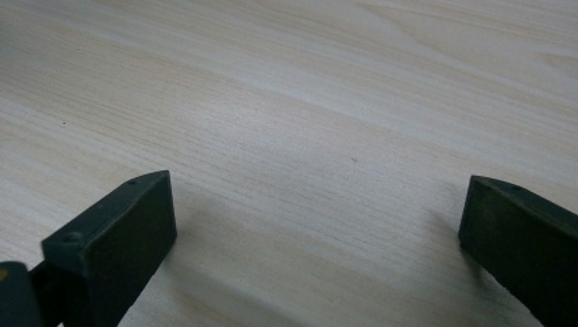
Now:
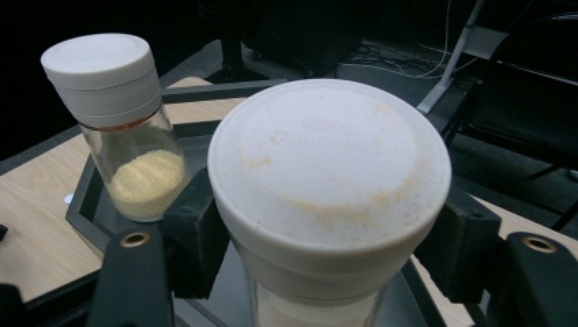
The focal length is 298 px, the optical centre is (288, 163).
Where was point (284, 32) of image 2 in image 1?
out of view
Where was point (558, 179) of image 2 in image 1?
out of view
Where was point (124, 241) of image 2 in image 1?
on the gripper
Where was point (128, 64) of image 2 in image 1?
out of view
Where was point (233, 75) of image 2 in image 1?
out of view
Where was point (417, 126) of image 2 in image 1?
out of view
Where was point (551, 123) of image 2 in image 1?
out of view
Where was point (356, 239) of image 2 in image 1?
moved
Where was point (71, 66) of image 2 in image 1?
out of view
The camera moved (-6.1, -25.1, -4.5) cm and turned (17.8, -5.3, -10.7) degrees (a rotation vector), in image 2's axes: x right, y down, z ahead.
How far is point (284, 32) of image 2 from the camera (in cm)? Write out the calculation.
Match in image 1: out of view, so can't triangulate
Depth by eye ~ 214.7 cm
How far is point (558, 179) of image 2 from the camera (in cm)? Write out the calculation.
Match in image 1: out of view, so can't triangulate
Depth by eye ~ 157.8 cm
